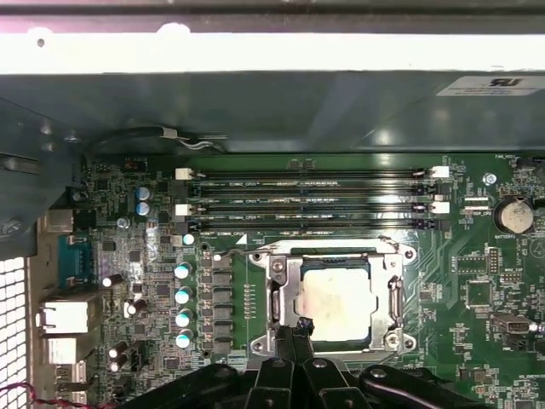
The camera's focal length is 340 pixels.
estimated depth of the grey case wall at <256, 102>: 11.7 centimetres.
the cpu at <336, 298> z distance from camera: 20.3 centimetres.
pixel <296, 192>/pixel <271, 31> closer to camera: Pixel <271, 31>.
distance from the round coin battery at <513, 216> to pixel <73, 344>: 26.8 centimetres.
